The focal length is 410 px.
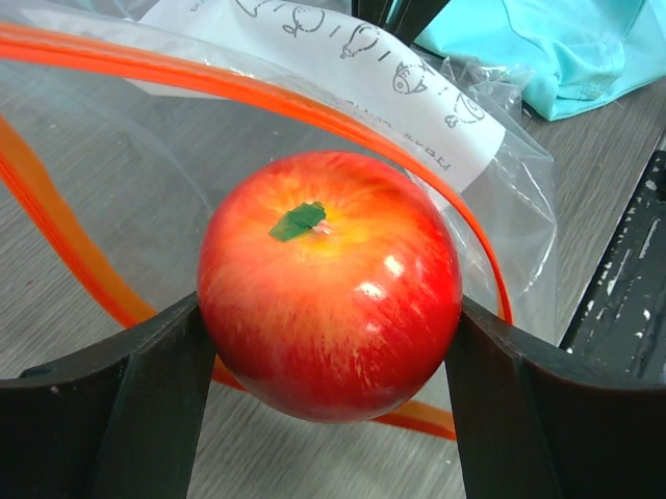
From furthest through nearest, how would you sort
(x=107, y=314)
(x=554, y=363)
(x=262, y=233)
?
1. (x=107, y=314)
2. (x=262, y=233)
3. (x=554, y=363)

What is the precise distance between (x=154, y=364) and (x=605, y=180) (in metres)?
0.320

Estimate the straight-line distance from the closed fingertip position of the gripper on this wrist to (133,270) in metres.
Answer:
0.115

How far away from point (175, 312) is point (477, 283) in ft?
0.607

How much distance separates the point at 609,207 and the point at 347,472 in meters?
0.250

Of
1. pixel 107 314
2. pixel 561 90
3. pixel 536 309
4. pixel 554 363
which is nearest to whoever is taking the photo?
pixel 554 363

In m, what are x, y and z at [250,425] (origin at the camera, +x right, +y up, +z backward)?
(-0.040, -0.084, -0.196)

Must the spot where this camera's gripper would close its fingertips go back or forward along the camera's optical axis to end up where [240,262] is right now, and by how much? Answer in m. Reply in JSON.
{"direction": "back", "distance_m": 0.046}

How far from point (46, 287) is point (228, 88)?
167mm

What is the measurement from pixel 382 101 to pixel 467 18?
23.9cm

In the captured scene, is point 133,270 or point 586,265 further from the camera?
point 586,265

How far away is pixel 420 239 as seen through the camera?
10.7cm

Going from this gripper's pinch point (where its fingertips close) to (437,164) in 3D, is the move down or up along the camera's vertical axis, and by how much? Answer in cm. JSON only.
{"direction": "up", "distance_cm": 4.3}

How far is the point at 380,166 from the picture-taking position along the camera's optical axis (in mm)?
119

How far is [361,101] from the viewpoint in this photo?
0.120 meters

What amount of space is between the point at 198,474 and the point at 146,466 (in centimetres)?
11.1

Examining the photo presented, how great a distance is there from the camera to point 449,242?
0.116m

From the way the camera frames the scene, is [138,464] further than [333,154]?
No

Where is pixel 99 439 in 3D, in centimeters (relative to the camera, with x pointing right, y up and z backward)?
(-4.2, -3.4, -7.2)

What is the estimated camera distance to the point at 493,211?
263 mm

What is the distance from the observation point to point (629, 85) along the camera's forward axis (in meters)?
0.312

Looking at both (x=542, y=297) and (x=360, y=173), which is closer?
(x=360, y=173)

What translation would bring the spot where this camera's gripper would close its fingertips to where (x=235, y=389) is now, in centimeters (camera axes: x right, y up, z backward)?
(-4.6, -5.1, -5.0)

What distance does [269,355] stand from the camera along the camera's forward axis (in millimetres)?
100

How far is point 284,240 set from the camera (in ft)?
0.338

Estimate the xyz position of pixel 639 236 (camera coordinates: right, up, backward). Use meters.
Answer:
(0.214, 0.010, -0.283)

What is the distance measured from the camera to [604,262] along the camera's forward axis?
10.63 inches
